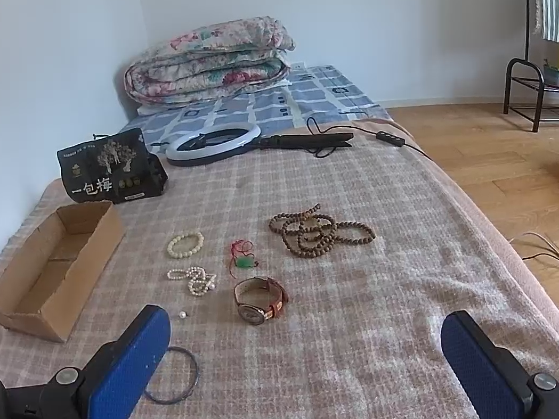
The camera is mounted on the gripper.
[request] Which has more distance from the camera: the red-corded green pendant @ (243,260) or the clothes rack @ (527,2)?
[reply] The clothes rack.
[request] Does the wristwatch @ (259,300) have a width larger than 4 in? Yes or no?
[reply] No.
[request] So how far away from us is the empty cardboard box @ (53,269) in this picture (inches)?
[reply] ~17.9 in.
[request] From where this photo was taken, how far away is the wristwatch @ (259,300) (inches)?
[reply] ~15.0 in.
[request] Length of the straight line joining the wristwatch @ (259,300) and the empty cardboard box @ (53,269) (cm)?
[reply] ~39.9 cm.
